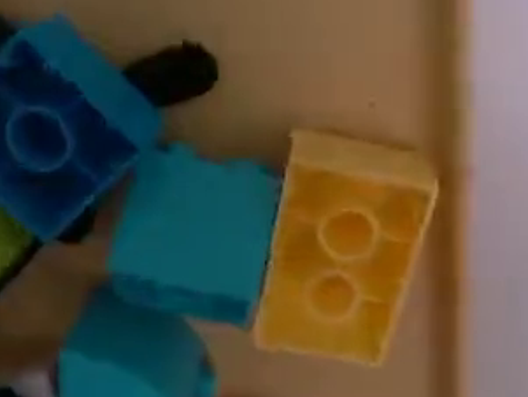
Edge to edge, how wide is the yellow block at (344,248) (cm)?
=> Something like 3.2 centimetres.
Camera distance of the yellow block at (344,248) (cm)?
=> 15.1 centimetres, roughly.
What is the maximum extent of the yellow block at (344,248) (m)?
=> Around 0.050 metres long.
